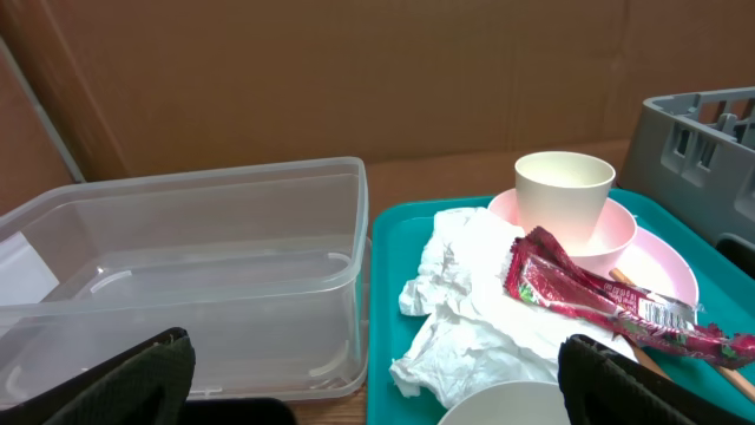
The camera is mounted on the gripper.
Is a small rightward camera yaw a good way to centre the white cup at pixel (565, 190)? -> Yes
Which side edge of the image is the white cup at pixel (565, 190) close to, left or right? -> Right
